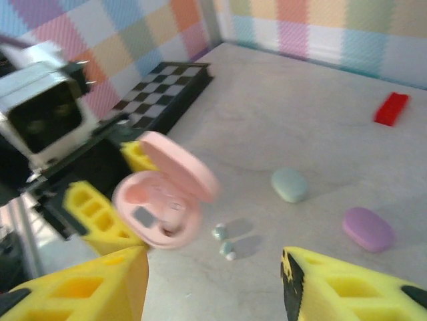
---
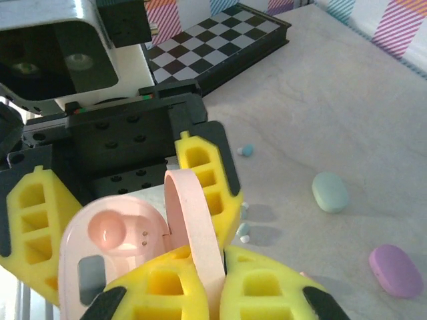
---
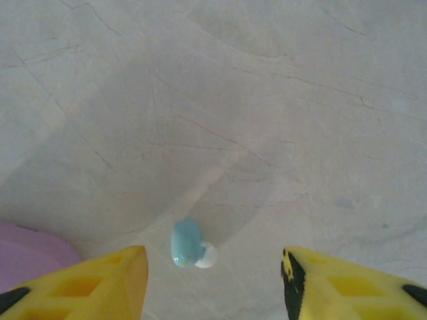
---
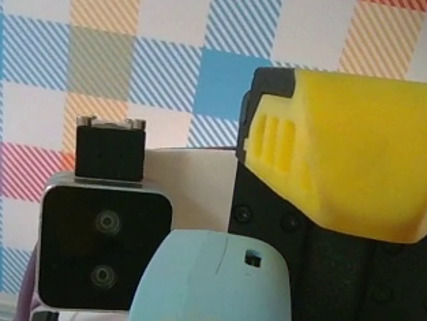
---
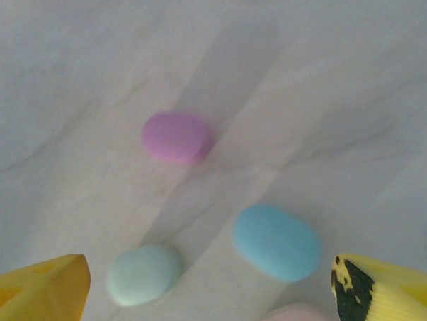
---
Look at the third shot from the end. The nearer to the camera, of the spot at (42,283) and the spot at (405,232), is the spot at (42,283).
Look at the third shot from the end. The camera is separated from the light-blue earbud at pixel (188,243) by 12.0 cm.
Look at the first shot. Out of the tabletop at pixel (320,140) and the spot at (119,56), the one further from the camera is the spot at (119,56).
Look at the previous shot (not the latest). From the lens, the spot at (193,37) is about 70.5 cm away.
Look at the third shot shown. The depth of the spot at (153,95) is 12.4 cm.
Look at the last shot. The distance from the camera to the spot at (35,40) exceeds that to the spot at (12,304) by 29.1 cm.
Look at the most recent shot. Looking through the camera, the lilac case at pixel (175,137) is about 22.4 cm away.
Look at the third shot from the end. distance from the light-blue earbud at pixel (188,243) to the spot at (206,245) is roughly 1.3 cm
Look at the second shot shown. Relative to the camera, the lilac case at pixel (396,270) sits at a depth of 30.1 cm.
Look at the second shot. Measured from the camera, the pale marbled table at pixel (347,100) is 49.9 cm away.
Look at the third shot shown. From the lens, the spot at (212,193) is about 13.4 cm away.
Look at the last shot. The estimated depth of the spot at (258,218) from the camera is 19.1 cm.
